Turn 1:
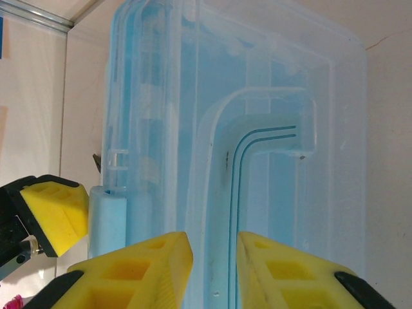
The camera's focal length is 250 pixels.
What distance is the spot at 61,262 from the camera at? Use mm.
654mm

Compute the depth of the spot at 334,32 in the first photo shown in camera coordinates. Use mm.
203mm

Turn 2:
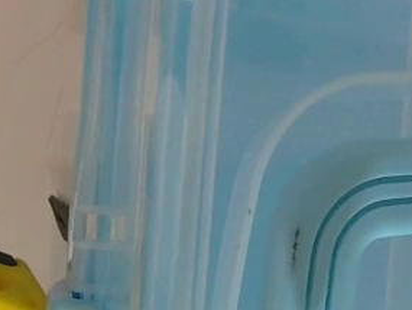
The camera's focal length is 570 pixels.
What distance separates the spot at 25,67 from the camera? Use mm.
610mm

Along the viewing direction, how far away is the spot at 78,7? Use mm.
525mm

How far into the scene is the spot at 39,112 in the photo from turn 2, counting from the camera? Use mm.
570mm

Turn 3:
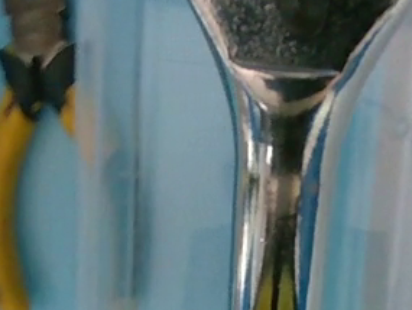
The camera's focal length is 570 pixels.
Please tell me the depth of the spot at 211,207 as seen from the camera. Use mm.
206mm

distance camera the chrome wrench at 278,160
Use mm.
63mm

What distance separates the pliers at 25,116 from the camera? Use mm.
205mm

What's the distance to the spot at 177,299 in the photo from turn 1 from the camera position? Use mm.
81mm

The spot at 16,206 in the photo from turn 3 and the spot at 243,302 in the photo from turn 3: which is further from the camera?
the spot at 16,206 in the photo from turn 3

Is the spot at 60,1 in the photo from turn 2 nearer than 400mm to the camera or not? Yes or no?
no

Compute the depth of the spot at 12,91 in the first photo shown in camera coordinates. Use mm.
621mm

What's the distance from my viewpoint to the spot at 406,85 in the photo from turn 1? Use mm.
171mm

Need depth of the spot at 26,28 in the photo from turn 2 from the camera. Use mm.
615mm

